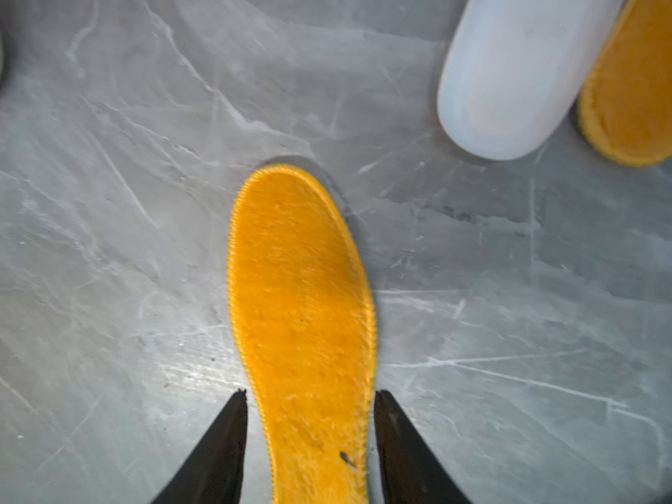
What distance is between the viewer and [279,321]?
156 mm

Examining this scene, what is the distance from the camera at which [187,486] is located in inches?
2.30

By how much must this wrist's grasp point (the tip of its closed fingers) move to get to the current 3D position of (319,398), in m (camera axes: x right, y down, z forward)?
(-0.002, 0.026, 0.062)

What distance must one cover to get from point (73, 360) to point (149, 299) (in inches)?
2.65

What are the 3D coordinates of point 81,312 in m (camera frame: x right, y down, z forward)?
(-0.163, 0.036, 0.166)

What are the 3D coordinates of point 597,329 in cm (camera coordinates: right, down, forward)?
(13.6, 3.8, 16.2)

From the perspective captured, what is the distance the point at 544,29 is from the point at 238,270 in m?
0.190

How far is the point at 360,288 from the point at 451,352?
0.202ft

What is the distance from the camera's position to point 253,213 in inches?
6.00

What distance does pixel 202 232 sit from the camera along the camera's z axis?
0.528 ft

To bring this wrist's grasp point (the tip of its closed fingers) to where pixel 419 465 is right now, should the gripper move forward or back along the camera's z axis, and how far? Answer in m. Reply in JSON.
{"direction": "back", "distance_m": 0.029}

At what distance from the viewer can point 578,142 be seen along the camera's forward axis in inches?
6.05

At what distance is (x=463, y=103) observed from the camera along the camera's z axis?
0.148 metres

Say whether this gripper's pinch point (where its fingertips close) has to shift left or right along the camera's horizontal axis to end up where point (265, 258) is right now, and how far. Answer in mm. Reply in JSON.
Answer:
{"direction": "left", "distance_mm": 32}

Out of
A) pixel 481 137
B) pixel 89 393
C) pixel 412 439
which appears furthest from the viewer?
pixel 89 393

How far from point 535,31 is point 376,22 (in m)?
0.076

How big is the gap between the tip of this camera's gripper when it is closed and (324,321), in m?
0.062

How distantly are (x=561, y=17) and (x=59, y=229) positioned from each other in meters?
0.296

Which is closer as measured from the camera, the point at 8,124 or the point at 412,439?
the point at 412,439

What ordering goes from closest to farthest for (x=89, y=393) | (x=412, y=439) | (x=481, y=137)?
(x=412, y=439)
(x=481, y=137)
(x=89, y=393)

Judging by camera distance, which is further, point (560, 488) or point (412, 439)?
point (560, 488)

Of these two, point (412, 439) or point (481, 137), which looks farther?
point (481, 137)

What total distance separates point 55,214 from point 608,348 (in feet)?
1.068

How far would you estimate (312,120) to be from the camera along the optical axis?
155 mm

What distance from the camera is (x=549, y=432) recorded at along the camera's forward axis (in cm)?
16.8

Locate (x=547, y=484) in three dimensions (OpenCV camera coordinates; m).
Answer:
(0.116, 0.120, 0.171)

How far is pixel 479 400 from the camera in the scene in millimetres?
167
